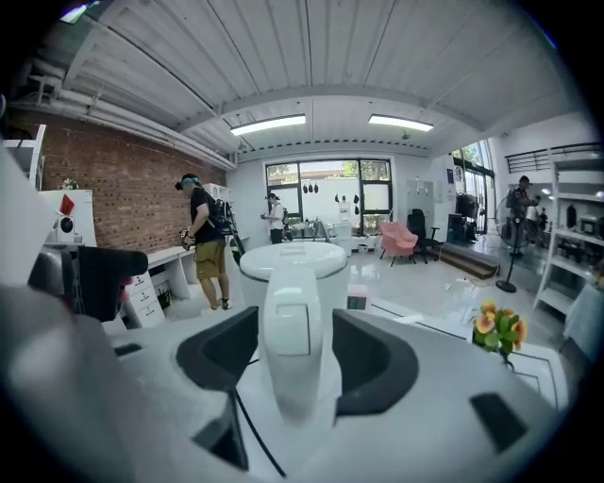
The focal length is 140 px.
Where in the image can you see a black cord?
(254, 429)

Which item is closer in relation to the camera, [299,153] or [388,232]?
[388,232]

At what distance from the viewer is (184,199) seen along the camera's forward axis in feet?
7.509

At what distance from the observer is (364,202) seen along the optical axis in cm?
351.0

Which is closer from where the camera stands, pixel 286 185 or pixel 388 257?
pixel 388 257

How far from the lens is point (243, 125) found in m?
1.730

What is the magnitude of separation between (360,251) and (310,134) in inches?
117.94

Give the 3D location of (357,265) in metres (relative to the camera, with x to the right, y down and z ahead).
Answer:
(1.252, 0.483, 2.699)

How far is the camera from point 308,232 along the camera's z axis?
3.818m

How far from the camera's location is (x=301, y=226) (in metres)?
3.535

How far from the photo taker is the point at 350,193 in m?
3.521

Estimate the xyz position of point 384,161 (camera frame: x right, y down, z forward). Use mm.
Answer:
(2426, -2150, 3187)

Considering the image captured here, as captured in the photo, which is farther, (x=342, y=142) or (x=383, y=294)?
(x=342, y=142)

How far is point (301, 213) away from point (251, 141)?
2158 mm

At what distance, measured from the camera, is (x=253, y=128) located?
1802 mm

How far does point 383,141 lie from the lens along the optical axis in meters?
2.770

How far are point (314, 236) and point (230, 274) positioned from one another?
6.933 feet

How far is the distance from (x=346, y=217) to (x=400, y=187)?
156.7 centimetres
